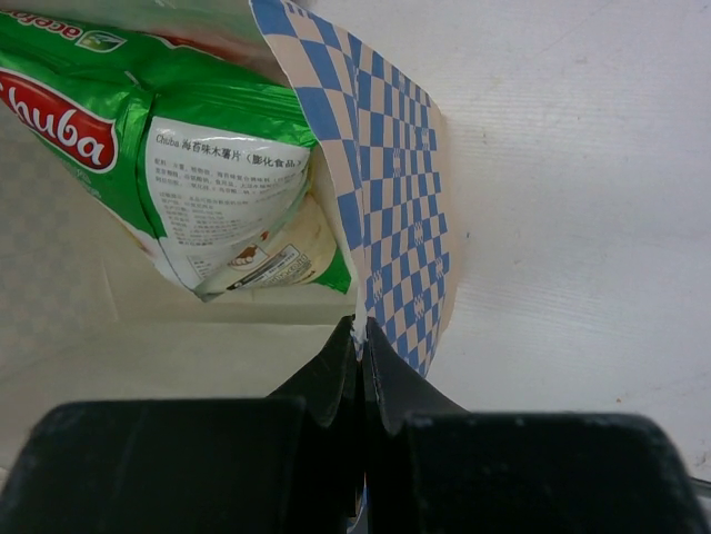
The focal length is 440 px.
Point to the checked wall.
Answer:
[394, 213]

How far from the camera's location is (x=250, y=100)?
177 mm

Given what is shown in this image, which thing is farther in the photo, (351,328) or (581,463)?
(351,328)

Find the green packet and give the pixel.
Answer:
[168, 146]

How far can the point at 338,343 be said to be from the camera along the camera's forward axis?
0.388ft

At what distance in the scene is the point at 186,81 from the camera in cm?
18.5

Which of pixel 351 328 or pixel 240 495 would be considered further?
pixel 351 328

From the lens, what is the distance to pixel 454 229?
35.3 cm

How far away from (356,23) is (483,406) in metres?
0.33

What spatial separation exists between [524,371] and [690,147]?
0.20 meters

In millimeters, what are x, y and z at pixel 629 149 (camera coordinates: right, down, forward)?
(189, -89, 308)

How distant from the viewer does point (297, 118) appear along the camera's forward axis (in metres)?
0.17

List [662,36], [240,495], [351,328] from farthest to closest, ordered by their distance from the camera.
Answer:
1. [662,36]
2. [351,328]
3. [240,495]

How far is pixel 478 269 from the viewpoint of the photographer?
1.162 ft

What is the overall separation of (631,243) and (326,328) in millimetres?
255

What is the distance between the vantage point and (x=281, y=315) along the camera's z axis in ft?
1.33

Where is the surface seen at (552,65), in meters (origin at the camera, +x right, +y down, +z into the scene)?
(0.135, -0.150, 0.311)

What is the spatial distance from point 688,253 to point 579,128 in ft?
0.39

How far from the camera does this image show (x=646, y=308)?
1.073 feet
